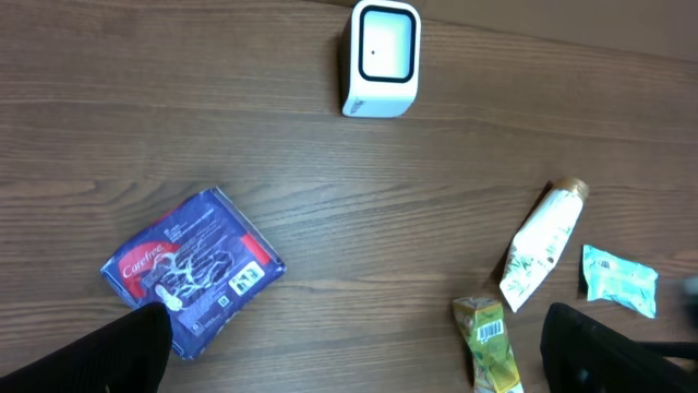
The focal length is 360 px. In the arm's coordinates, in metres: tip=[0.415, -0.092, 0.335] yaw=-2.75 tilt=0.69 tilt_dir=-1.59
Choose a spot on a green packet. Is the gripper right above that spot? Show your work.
Green packet: pixel (478, 311)
Spot straight below the gripper: (263, 273)
Offset right in the image ~ 0.259 m
Offset up in the image ~ -0.048 m
Image right, in the arm's axes = (cos(yaw), sin(yaw)) = (cos(-2.75), sin(-2.75)) = (-0.924, -0.382)
Image up, in the arm's axes = (-sin(yaw), cos(yaw)) = (0.382, -0.924)
Move = offset right * image right + offset up * image up = 0.259 * (-0.924, -0.382) + (-0.048) * (0.382, -0.924) = (-0.258, -0.055) m
New position = tip + move = (0.415, -0.092) + (-0.258, -0.055) = (0.157, -0.147) m
Length of the move = sqrt((-0.258)**2 + (-0.055)**2) = 0.264 m
Lined up (within 0.02 m)? 0.264 >= 0.02, so no
